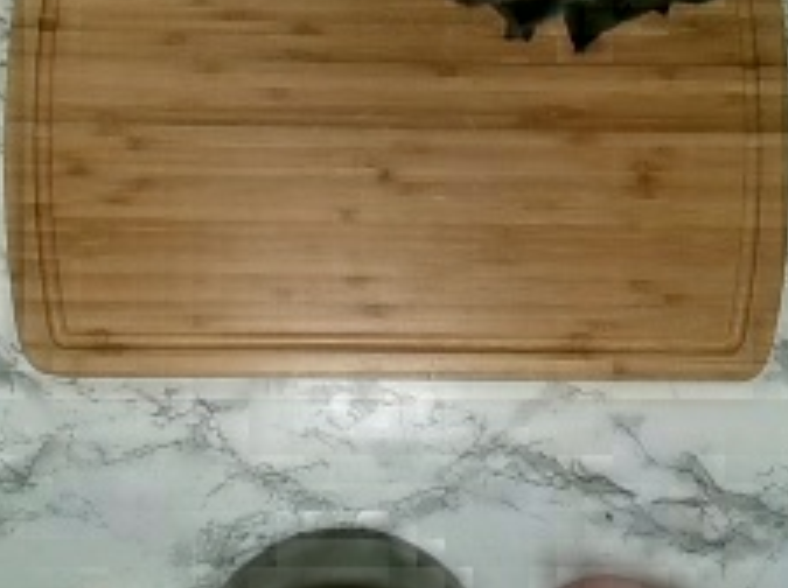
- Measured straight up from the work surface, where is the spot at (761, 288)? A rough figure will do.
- It's 2cm up.
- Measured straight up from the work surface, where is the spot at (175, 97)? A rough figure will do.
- It's 2cm up.
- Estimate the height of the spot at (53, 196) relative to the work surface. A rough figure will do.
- It's 2cm up.
